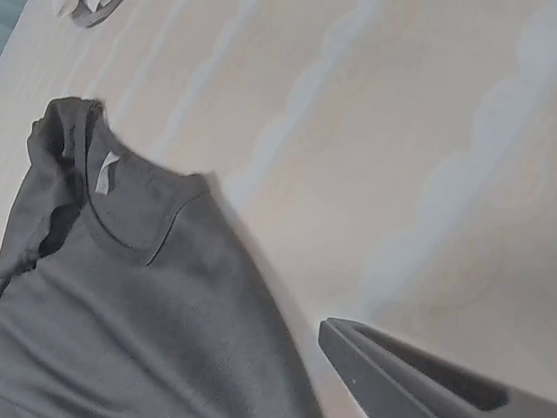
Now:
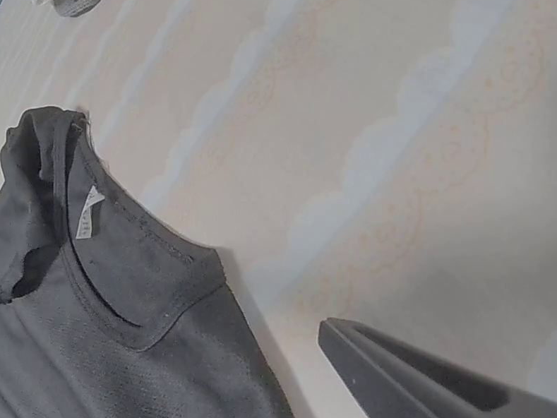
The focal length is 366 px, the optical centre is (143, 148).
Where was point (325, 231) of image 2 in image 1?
[277, 142]
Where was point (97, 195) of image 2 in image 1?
[112, 157]
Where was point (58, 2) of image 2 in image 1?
[76, 14]
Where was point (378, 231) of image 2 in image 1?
[311, 134]
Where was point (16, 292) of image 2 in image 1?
[42, 251]
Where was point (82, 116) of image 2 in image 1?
[99, 103]
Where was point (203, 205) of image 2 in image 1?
[194, 146]
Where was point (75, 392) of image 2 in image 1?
[93, 314]
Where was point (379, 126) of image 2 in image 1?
[310, 68]
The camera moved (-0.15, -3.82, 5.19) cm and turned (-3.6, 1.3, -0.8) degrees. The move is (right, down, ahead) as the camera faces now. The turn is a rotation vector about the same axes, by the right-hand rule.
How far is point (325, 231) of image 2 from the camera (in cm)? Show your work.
Match in image 1: (277, 142)
Lens distortion: too large to triangulate
Estimated depth: about 10.8 cm
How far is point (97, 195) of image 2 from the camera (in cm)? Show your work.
Match in image 1: (112, 157)
Lens distortion: small
Corrected for the turn = (112, 157) rotated by (3.6, -1.3, 0.8) degrees = (104, 133)
Shift in y = 133 - 195 = -62 px
Pixels from centre = 133 - 148 = -15 px
Depth = (focal length * move down - pixels from centre * move ahead) / shift = (366 * (-3.82) - (-15) * 5.19) / (-62) = (-1398.12 - (-77.85)) / (-62) = -1320.27 / (-62) = 21.3 cm
